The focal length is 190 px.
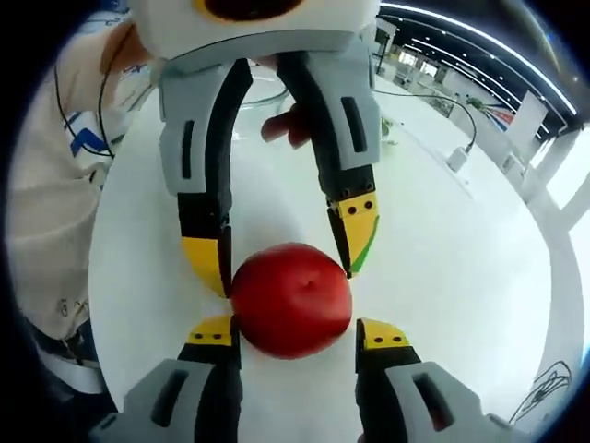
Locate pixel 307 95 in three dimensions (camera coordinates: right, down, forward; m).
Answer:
(0.000, -0.064, 0.078)

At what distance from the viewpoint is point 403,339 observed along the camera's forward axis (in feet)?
0.25

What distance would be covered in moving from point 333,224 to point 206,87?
0.10 meters

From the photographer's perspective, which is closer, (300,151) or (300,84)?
(300,84)

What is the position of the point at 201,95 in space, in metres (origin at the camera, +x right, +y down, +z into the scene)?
(-0.047, -0.059, 0.063)

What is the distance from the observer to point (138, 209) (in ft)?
0.49

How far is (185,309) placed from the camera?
0.377 feet

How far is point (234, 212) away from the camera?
169 millimetres

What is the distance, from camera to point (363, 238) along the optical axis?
0.11 meters

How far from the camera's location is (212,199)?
89 mm

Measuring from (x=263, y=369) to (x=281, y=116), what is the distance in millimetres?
165

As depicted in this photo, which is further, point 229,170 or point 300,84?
point 229,170

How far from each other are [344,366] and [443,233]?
195 mm

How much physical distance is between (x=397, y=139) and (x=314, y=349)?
0.37 meters

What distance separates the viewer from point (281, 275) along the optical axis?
0.10 m

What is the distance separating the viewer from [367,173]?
0.307 feet

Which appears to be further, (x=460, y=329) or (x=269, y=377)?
(x=460, y=329)

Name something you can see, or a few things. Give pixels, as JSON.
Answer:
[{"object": "pale shirt", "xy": [46, 195]}, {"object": "thin cable", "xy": [475, 128]}]
